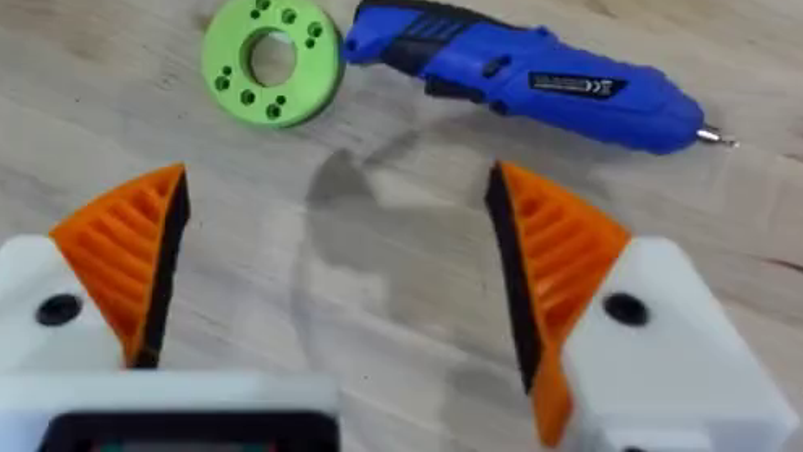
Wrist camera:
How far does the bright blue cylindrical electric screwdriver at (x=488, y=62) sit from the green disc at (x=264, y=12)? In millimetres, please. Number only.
141
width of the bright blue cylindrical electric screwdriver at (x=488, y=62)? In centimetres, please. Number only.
4.8
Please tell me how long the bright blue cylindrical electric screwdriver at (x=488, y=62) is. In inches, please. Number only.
7.8
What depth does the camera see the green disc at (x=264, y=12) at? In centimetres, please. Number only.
37.3
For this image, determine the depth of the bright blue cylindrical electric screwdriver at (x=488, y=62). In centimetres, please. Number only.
33.2
